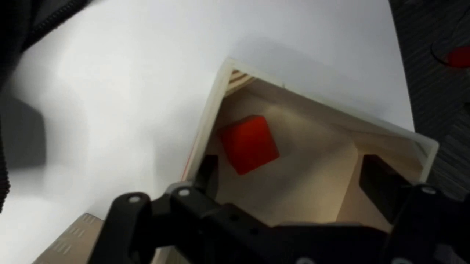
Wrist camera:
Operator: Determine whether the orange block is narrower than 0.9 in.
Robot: Nope
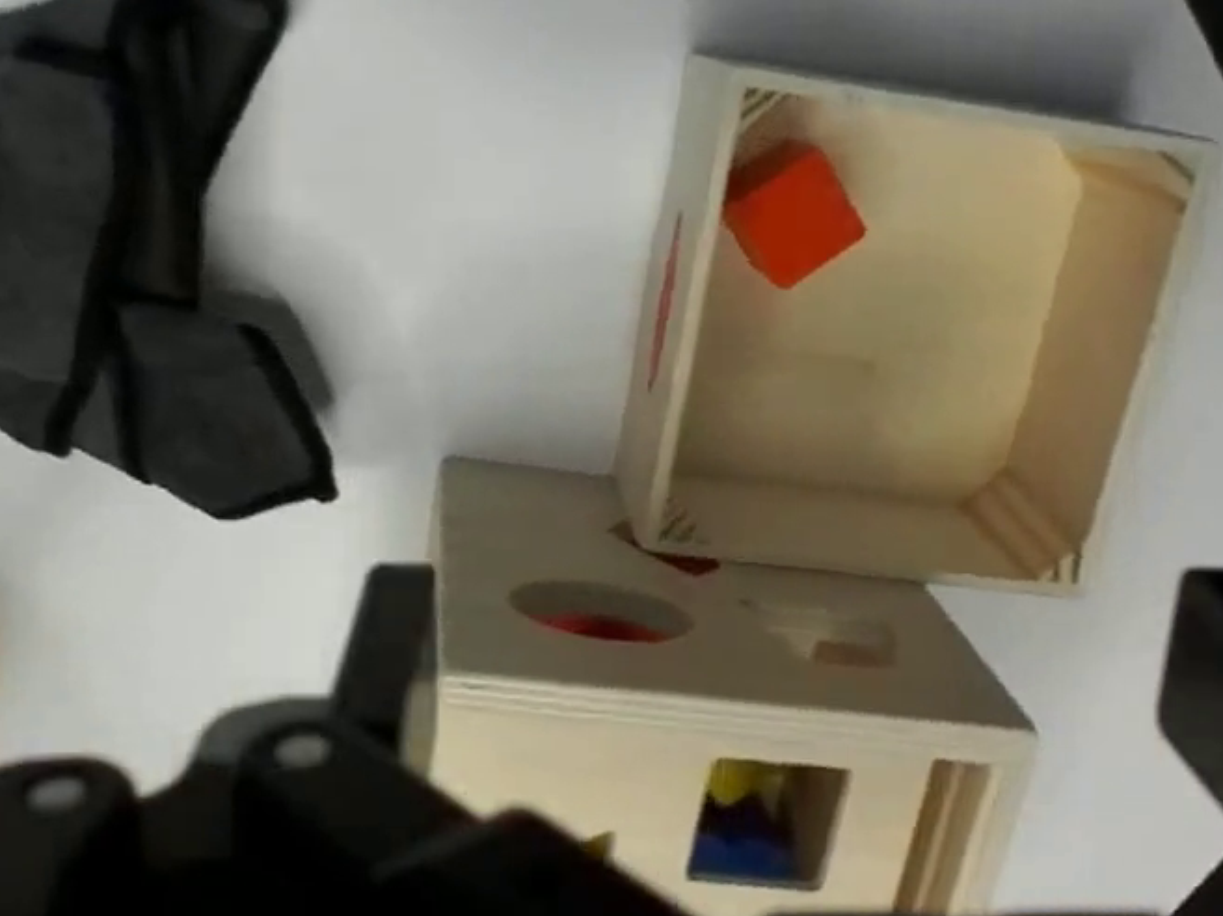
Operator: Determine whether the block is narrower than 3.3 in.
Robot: Yep
